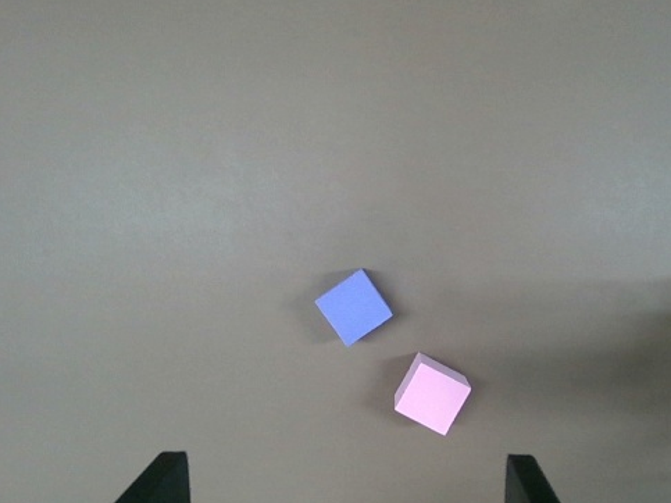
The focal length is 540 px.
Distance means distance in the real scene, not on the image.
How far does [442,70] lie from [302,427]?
45.0cm

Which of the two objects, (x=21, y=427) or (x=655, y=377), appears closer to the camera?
(x=655, y=377)

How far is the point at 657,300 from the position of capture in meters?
0.611

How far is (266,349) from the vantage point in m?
0.641

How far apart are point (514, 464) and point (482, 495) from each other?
55.0 centimetres

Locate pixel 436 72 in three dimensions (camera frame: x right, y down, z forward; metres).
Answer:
(0.117, -0.204, 0.622)

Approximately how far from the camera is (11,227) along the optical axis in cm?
65.7

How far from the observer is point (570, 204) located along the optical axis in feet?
2.020

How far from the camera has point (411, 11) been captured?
62.2 centimetres

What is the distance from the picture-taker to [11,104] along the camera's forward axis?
0.653 meters

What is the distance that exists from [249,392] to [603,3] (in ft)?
2.011

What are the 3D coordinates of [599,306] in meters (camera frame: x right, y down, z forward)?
(0.316, 0.065, 0.615)

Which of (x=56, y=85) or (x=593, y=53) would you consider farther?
(x=56, y=85)

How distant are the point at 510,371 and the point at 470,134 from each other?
285mm

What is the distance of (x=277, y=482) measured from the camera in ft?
2.111

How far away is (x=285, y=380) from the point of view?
64.0 centimetres

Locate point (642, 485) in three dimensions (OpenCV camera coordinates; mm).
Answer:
(379, 289, 616)

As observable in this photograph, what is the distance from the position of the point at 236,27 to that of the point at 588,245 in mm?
478

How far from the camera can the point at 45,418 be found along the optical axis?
659mm

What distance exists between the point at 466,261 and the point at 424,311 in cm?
7.7
